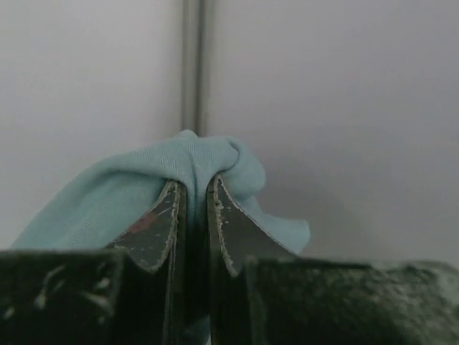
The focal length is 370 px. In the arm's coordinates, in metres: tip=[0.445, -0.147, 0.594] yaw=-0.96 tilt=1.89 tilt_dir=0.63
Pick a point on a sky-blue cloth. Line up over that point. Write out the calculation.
Sky-blue cloth: at (100, 203)
Spot straight below the gripper: (200, 179)
Offset right in the picture ≈ -0.039 m
Offset up in the picture ≈ -0.008 m
Picture right, in the arm's axes = (cos(yaw), sin(yaw)) = (cos(-0.96), sin(-0.96)) = (0.574, -0.819)
Picture up, in the arm's axes = (-sin(yaw), cos(yaw)) = (0.819, 0.574)
Move = offset right · picture right + offset up · picture up = -0.039 · (0.574, -0.819) + (-0.008) · (0.819, 0.574) = (-0.029, 0.027) m
Target = tip + move = (0.445, -0.147) + (-0.029, 0.027) = (0.416, -0.120) m
Length of the move = √((-0.029)² + 0.027²) = 0.040 m
Lined up before moving (within 0.02 m)? 0.040 ≥ 0.02, so no
